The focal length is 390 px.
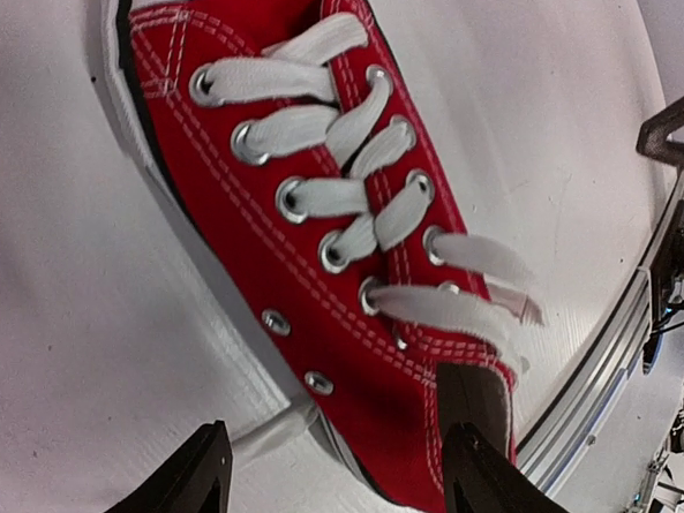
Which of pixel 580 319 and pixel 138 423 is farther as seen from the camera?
pixel 580 319

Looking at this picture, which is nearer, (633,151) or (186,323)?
(186,323)

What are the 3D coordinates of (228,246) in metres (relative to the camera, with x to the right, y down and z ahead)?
(-0.028, -0.003, 0.096)

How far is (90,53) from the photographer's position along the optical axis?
9.6 centimetres

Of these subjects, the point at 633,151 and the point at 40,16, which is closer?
the point at 40,16

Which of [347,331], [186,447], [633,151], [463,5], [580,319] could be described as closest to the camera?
[186,447]

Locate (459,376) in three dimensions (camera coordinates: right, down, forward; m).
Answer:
(0.033, 0.034, 0.103)

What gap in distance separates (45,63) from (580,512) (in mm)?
564

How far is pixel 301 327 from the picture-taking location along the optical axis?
10.2 cm

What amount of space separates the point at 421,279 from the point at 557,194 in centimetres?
18.5

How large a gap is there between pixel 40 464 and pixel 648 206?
0.532m

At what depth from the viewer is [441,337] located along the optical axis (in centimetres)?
10.0

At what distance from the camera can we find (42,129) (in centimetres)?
9.2

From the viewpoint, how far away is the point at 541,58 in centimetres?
21.4

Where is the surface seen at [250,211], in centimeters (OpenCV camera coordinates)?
(-2.1, -1.0, 8.9)

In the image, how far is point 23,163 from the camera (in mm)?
90

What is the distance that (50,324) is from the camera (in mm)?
99

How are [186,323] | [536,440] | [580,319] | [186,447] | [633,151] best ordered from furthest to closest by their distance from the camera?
[633,151]
[580,319]
[536,440]
[186,323]
[186,447]

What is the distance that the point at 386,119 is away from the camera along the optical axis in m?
0.097

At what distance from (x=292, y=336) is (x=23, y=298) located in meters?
0.086

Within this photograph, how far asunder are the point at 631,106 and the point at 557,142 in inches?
7.64

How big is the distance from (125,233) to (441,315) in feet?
0.315

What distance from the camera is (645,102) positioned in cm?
34.0
